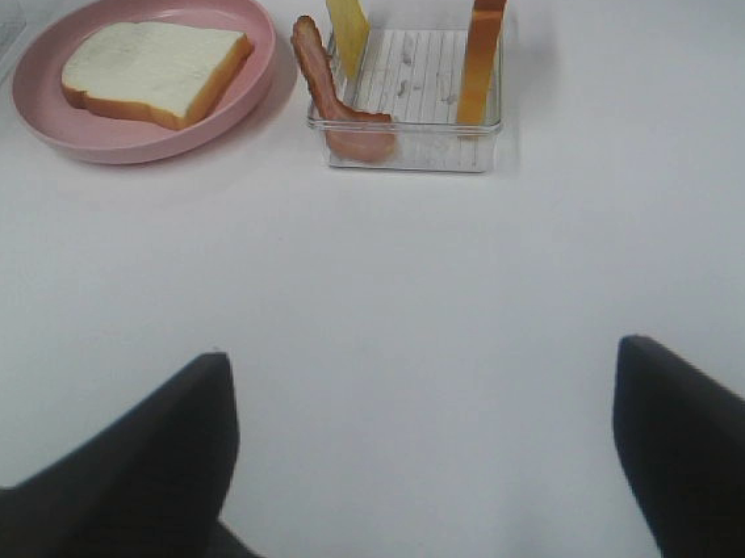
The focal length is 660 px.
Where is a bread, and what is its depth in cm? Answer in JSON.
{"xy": [162, 72], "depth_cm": 51.4}
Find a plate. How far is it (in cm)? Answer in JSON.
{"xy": [87, 137], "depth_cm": 50.1}
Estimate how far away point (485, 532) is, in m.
0.321
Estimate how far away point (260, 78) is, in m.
0.501
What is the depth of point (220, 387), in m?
0.110
